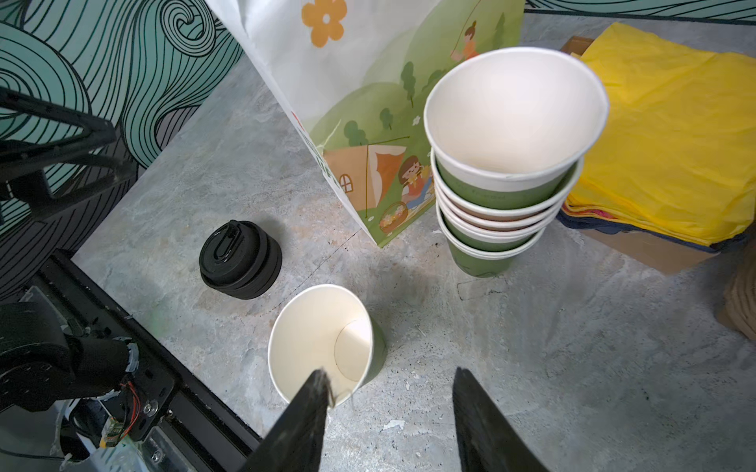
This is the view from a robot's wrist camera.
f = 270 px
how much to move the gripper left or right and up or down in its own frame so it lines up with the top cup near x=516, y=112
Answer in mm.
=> It's 83 mm right and 77 mm up.
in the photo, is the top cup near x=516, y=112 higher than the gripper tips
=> Yes.
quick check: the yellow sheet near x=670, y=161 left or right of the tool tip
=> Right!
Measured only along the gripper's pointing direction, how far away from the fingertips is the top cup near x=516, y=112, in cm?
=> About 12.4 cm along the axis.
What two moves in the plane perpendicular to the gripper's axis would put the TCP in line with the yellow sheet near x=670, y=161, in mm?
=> Go 287 mm right and 29 mm up.
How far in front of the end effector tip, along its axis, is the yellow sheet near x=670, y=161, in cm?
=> I'd say 21.0 cm.
